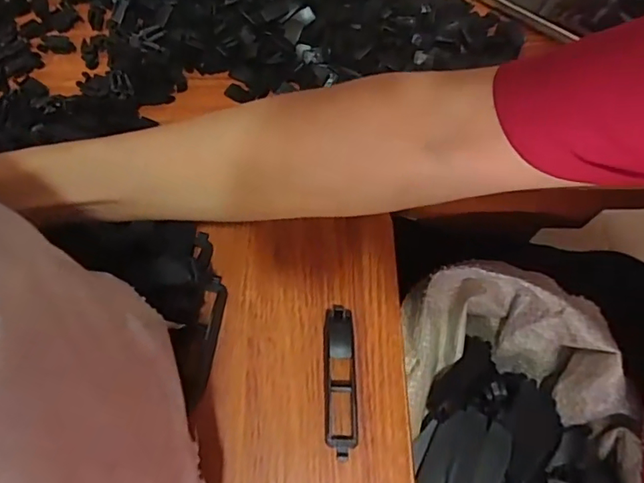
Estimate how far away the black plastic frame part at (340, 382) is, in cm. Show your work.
Edges: (338, 306), (342, 458)
True span ≈ 8.7 cm
Span in pixels = √((342 - 338)² + (458 - 306)²) = 152 px
Focal length ≈ 510 px
Distance = focal length · true span / span in pixels = 510 · 8.7 / 152 = 29.2 cm
